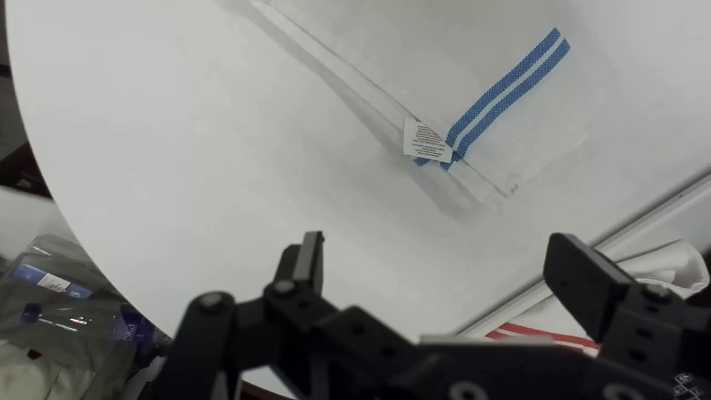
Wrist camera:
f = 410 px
Q: Does the point at [336, 310] lie beyond 0.077 meters of the camera? Answer in JSON.
A: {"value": true}
Q: What is the Euclidean distance between the point at [605, 220] and the point at [336, 310], in meters? Answer in JSON.
A: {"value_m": 0.464}
Q: What's farther from the viewpoint: the point at [78, 142] or the point at [360, 336]? Answer in JSON.
A: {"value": "point at [78, 142]"}
Q: So how much further back is the point at [56, 254] than the point at [605, 220], then, in meters? Answer in JSON.
A: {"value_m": 0.235}
Q: Can you estimate how far the point at [360, 336] is from the point at [78, 142], in meters? Answer in JSON.
A: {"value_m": 0.461}
